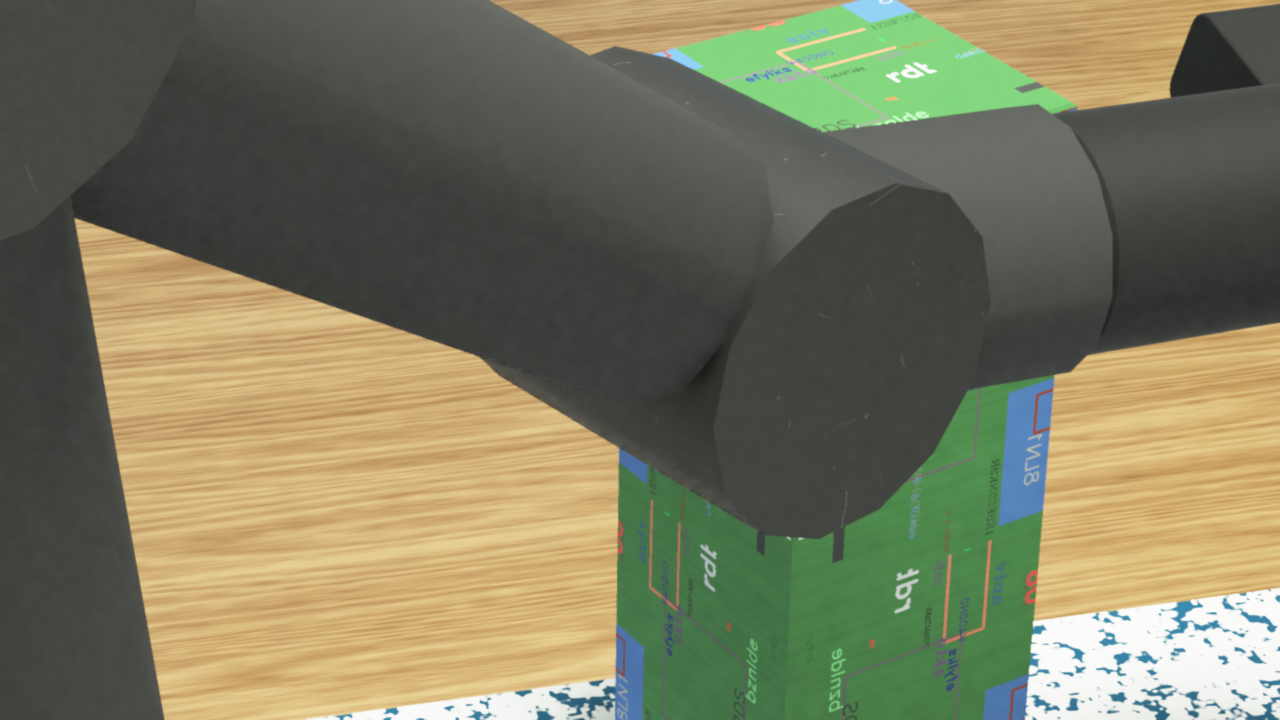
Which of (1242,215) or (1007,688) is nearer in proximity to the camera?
(1242,215)

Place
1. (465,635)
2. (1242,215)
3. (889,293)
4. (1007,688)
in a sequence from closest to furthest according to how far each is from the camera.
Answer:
(889,293), (1242,215), (1007,688), (465,635)

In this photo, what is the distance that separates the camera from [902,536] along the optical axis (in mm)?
774

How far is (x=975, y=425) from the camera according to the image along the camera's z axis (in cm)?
77.2

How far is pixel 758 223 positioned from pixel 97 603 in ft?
0.609

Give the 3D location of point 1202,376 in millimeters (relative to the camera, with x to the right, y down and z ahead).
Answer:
(451, 13, 2831)

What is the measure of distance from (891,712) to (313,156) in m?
0.355

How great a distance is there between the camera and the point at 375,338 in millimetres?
2864

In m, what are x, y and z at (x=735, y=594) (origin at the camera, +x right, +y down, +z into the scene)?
(0.021, 0.052, 0.782)

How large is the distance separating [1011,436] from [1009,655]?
0.198 ft

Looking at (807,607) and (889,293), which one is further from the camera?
(807,607)

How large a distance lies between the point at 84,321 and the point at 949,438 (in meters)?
0.357

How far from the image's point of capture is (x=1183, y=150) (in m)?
0.672

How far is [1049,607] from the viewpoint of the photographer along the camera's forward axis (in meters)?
2.536

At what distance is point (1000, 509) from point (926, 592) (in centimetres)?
2.5

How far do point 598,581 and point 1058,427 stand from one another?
42.4cm

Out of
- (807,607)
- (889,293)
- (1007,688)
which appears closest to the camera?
(889,293)

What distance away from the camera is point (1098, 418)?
2.771 metres

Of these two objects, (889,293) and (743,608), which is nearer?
(889,293)

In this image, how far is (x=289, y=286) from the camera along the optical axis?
511 millimetres

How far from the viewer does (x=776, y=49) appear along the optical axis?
76.7 centimetres

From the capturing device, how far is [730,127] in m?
0.634

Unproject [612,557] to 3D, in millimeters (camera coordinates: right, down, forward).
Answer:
(-20, 145, 2584)
